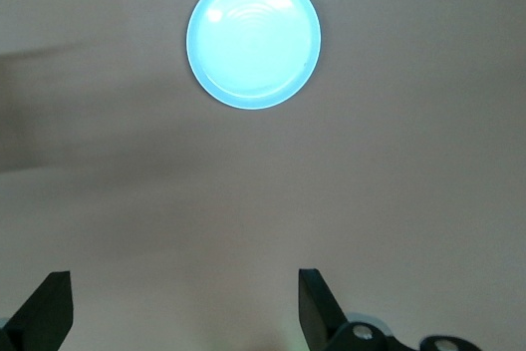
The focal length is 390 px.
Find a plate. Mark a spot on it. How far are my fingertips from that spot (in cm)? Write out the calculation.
Where the fingertips would meet: at (185, 277), depth ≈ 16.4 cm
Plate: at (253, 41), depth ≈ 54.3 cm
Ahead = object depth - fingertip depth = 54.3 - 16.4 = 37.9 cm
Right of the fingertips ≈ 7.1 cm
Down from the fingertips ≈ -19.5 cm
Straight-line distance = √(ahead² + right² + down²) = √(37.9² + 7.1² + (-19.5)²) = 43.2 cm
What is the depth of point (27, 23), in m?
0.533
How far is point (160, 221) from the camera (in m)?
0.618
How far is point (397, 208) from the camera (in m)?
0.619
